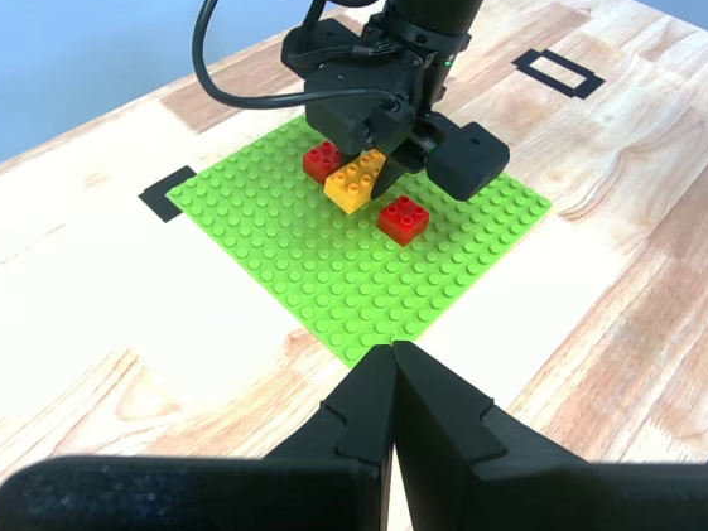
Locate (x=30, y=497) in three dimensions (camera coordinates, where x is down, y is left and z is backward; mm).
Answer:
(17, 23, -34)

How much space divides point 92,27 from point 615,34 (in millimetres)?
882

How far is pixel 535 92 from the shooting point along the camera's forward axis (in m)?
0.58

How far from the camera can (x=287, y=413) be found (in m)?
0.33

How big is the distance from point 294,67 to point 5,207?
11.21 inches

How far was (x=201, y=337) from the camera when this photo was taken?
36.4cm

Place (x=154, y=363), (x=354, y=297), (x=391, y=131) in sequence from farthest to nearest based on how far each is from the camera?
(x=354, y=297) → (x=154, y=363) → (x=391, y=131)

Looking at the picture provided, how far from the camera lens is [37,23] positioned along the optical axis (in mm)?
843

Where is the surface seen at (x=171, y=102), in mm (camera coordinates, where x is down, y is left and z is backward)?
(-174, 196, -527)

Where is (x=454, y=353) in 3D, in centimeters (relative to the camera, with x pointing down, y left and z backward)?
(6.5, -7.5, -36.8)

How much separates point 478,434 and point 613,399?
0.34 meters

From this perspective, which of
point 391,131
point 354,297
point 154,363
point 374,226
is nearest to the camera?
point 391,131

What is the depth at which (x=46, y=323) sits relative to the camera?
363mm

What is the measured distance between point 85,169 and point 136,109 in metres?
0.10

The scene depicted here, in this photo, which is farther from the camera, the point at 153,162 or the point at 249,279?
the point at 153,162

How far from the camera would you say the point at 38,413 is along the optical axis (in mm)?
323

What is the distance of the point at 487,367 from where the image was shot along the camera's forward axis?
1.193 ft

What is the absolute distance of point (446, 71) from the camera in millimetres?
342

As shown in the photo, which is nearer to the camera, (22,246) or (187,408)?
(187,408)

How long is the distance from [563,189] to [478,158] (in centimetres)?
18.9

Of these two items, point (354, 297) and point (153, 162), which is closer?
point (354, 297)

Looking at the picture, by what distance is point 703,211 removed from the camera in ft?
1.56

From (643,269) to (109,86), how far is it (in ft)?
3.33
